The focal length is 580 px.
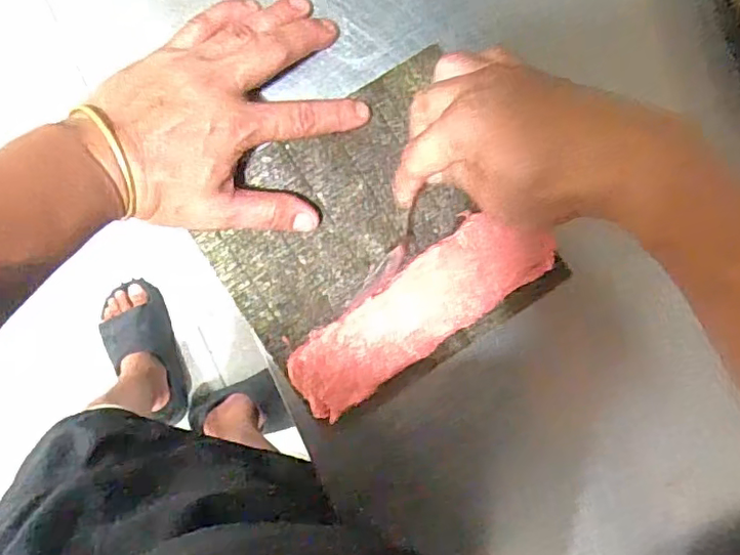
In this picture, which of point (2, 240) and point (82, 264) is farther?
point (82, 264)

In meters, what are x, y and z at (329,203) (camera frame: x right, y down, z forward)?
(-0.027, -0.049, 0.385)

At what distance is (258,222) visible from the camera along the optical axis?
1.189 ft

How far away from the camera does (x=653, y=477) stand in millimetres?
442

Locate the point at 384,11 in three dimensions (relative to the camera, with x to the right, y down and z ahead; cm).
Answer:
(1.0, -17.4, 38.4)

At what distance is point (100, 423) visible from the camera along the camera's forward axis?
0.613 metres

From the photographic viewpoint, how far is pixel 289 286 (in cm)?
38.4

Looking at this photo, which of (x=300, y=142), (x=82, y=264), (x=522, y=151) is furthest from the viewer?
(x=82, y=264)

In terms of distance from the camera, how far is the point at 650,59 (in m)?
0.402

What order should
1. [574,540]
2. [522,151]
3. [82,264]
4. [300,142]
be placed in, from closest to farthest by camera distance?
[522,151], [300,142], [574,540], [82,264]

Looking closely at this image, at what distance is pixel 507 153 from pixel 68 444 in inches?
20.73

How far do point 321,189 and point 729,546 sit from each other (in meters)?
0.412

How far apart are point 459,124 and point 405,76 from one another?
10.6cm

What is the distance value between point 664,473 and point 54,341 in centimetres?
99.9

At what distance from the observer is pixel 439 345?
392 millimetres

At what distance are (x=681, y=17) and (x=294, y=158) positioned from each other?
0.285m

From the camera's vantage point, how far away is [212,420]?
1.115 m

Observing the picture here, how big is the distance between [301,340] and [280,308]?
2.5cm

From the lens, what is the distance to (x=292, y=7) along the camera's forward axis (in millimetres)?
363

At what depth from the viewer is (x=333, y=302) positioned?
389mm

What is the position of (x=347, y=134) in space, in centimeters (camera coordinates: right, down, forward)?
(-1.5, -9.4, 38.6)

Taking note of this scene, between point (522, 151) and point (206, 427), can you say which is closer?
point (522, 151)

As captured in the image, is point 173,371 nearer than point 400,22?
No
